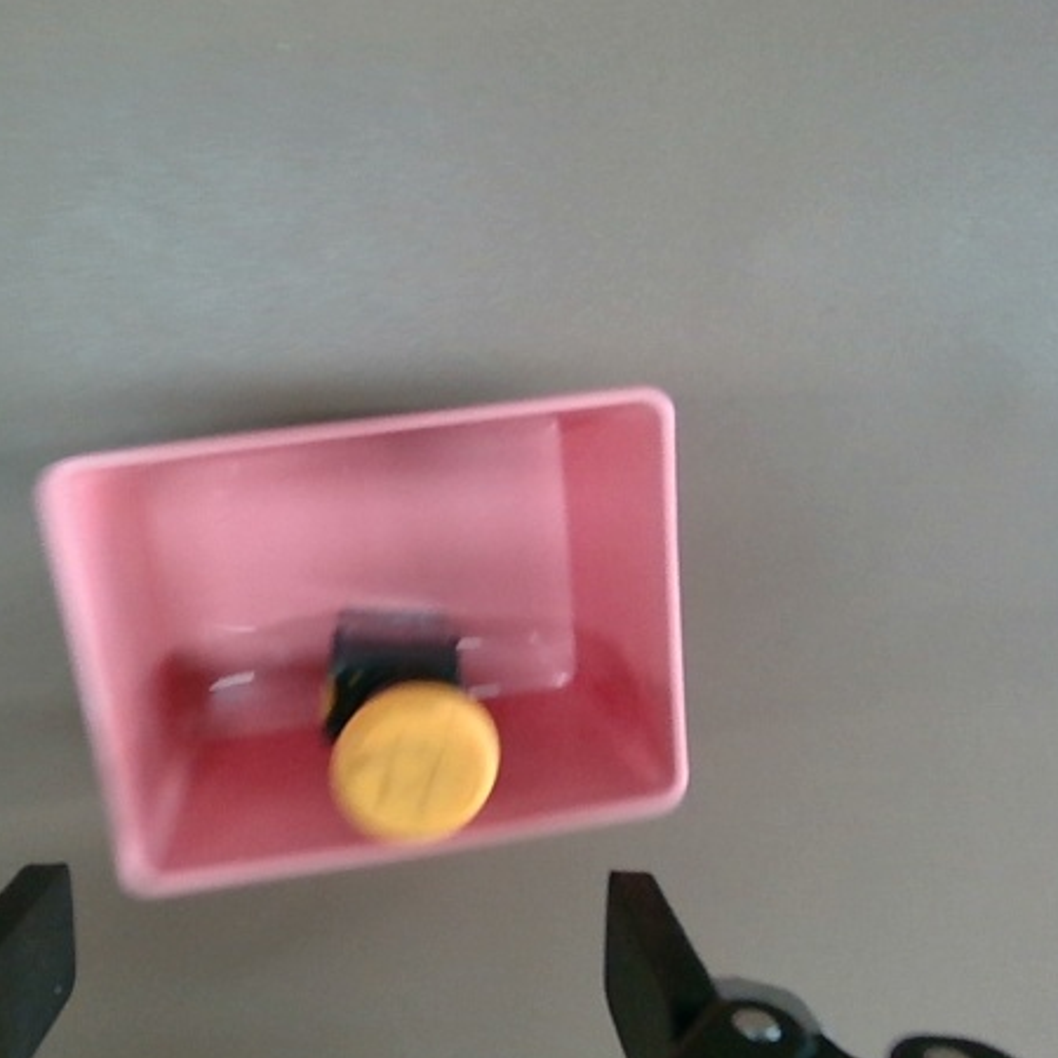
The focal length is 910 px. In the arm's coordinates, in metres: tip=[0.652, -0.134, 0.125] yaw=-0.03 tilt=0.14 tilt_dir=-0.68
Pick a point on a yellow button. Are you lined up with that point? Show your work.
Yellow button: at (414, 760)
Where the gripper would land: (334, 770)
Error right in the picture ≈ 0.019 m
Error up in the picture ≈ 0.003 m
Picture right, in the arm's axes = (cos(yaw), sin(yaw)) = (cos(-0.03), sin(-0.03)) = (1.000, -0.030)
Picture up, in the arm's axes = (-sin(yaw), cos(yaw)) = (0.030, 1.000)
Move = error right × picture right + error up × picture up = 0.019 × (1.000, -0.030) + 0.003 × (0.030, 1.000) = (0.019, 0.002) m
Goal = tip + move = (0.652, -0.134) + (0.019, 0.002) = (0.671, -0.132) m
Length of the move = √(0.019² + 0.002²) = 0.019 m
Lined up (within 0.02 m)? 0.019 < 0.02, so yes
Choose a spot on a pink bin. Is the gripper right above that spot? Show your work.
Pink bin: at (210, 558)
Where the gripper would land: (334, 770)
Error right in the picture ≈ -0.033 m
Error up in the picture ≈ 0.038 m
Picture right, in the arm's axes = (cos(yaw), sin(yaw)) = (cos(-0.03), sin(-0.03)) = (1.000, -0.030)
Picture up, in the arm's axes = (-sin(yaw), cos(yaw)) = (0.030, 1.000)
Move = error right × picture right + error up × picture up = -0.033 × (1.000, -0.030) + 0.038 × (0.030, 1.000) = (-0.032, 0.039) m
Goal = tip + move = (0.652, -0.134) + (-0.032, 0.039) = (0.620, -0.095) m
Length of the move = √((-0.032)² + 0.039²) = 0.050 m
Lined up (within 0.02 m)? 0.050 ≥ 0.02, so no
